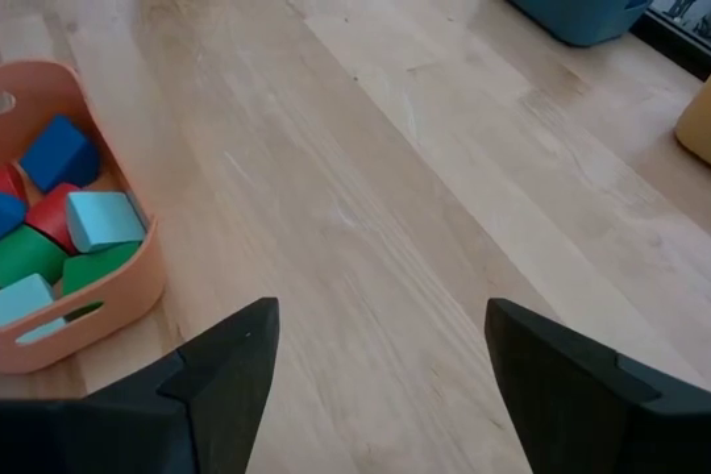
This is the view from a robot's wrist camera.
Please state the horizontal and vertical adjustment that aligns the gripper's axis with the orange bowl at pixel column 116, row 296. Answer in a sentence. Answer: It's 103 mm to the left and 28 mm down in the gripper's frame.
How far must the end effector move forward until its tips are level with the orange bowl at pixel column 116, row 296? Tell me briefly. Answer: Still 58 mm.
